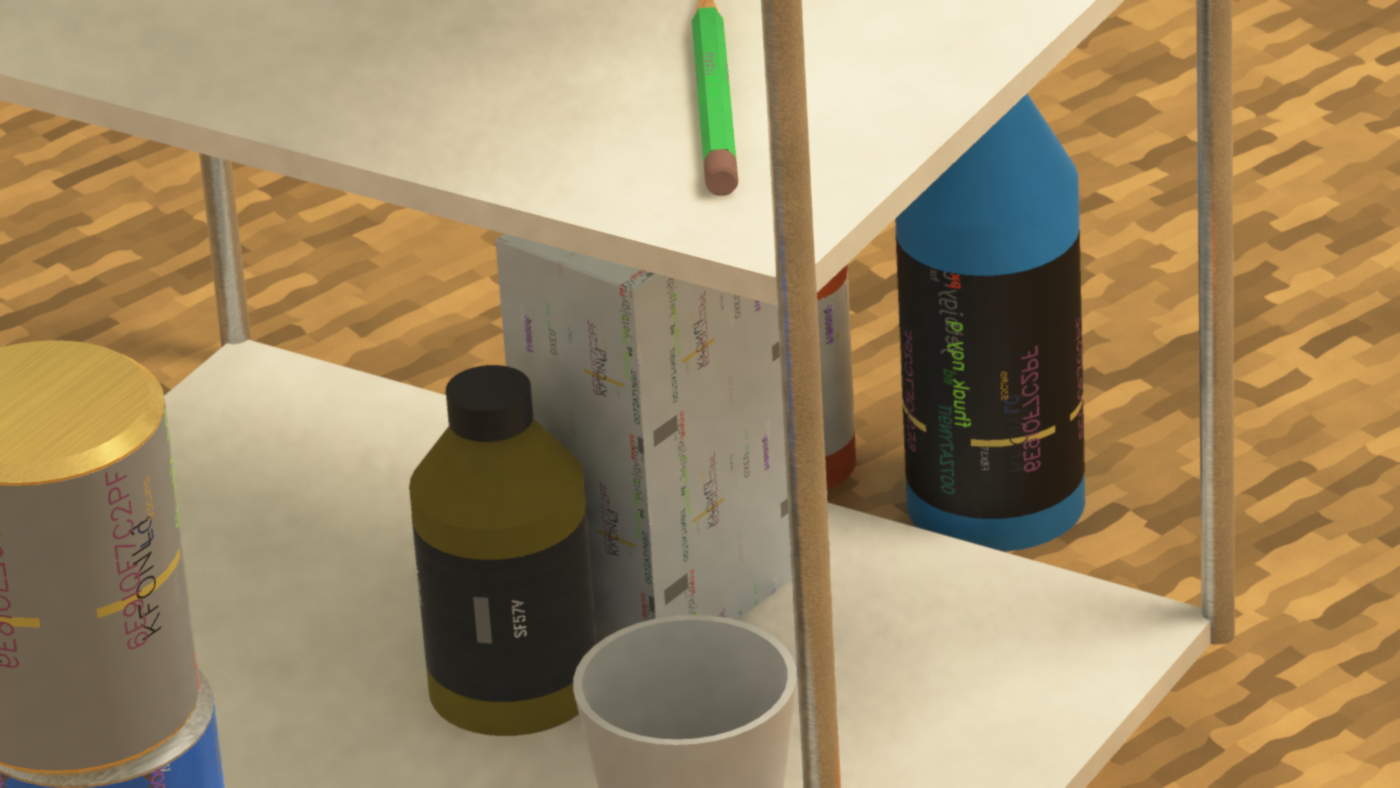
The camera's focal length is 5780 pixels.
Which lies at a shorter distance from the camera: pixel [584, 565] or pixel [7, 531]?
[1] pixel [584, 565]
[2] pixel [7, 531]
2

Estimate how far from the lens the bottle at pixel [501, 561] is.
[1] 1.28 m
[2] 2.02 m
2

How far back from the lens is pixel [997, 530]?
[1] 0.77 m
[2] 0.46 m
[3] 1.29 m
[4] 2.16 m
4

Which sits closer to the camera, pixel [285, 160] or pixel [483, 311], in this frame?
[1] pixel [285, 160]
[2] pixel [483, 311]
1

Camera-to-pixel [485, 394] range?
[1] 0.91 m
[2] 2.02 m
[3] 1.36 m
2

